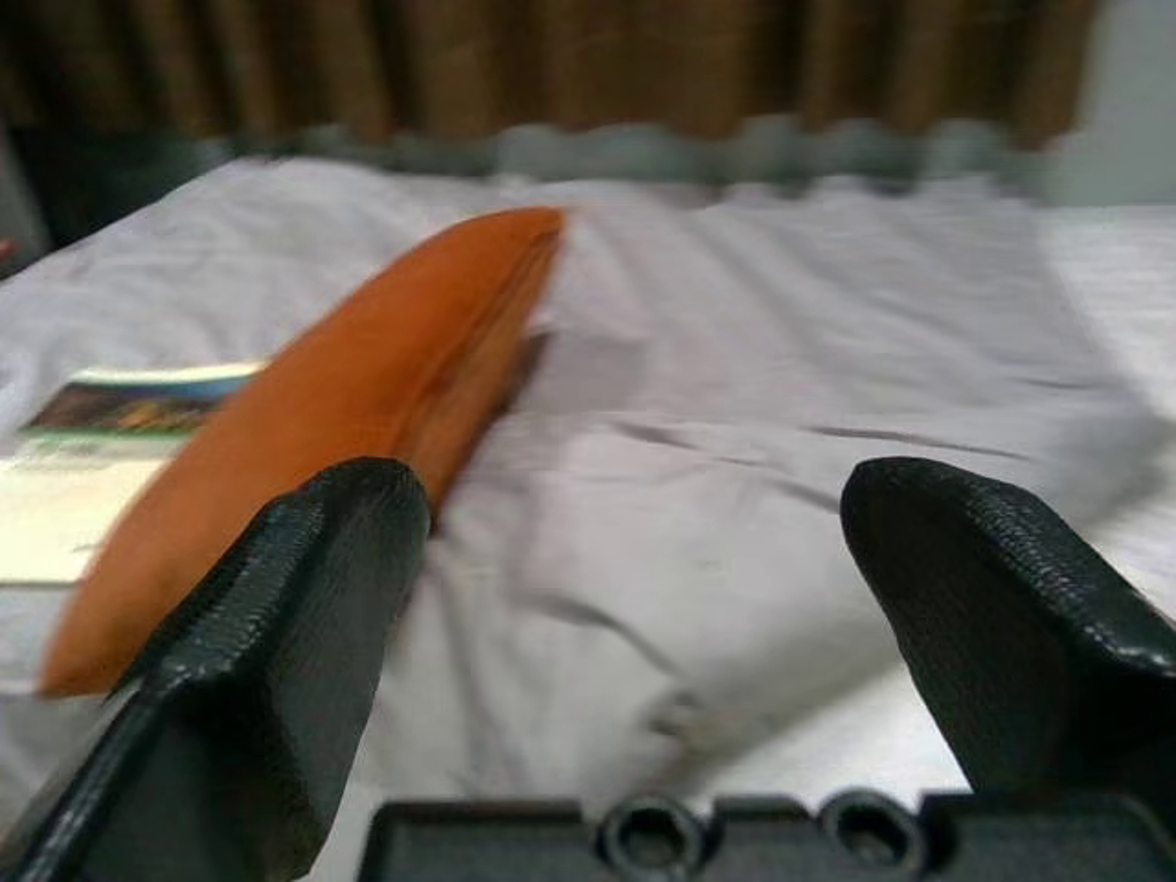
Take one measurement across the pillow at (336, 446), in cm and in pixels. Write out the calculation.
Actual size ≈ 42.7 cm
Endpoints: (42, 690), (548, 273)
Size in pixels = √((548 − 42)² + (690 − 273)²) = 656 px
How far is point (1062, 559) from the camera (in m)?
0.069
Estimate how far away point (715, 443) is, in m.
0.525
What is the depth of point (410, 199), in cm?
107.2
